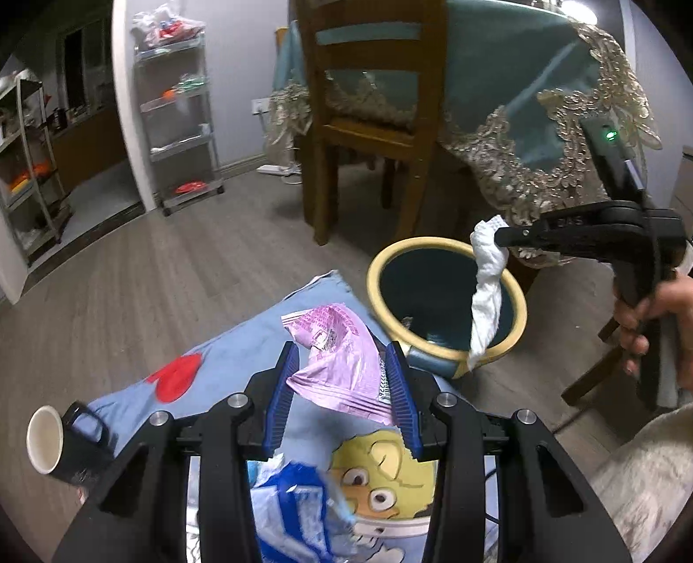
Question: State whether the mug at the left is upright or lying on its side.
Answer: The mug is lying on its side.

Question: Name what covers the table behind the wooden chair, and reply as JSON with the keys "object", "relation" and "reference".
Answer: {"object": "teal tablecloth with lace trim", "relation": "on", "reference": "table"}

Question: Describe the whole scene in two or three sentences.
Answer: A gripper with blue-lined fingers is over a crumpled pink wrapper, above a blue cloth with a cartoon face, a mug and some blue and white packaging. On the right, a hand holds a second black gripper with a crumpled white item over a round bin with a yellow rim. Behind them are a wooden chair, a table with a lace-edged teal cloth, and metal shelves on a grey wood-look floor.

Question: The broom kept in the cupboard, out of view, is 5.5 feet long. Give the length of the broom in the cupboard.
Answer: 5.5 feet

Question: Camera-to-point (x=314, y=248) range?
Answer: 89.4 centimeters

Question: Estimate how far from the lens the bin located at (x=375, y=279) is.
Answer: 40.2 centimeters

Question: Report the depth value at the wooden chair located at (x=370, y=139).
Answer: 56.1 centimeters

Question: Judge whether the crumpled pink wrapper located at (x=342, y=349) lies more than 20 centimeters away from the camera. (yes/no)
Answer: no

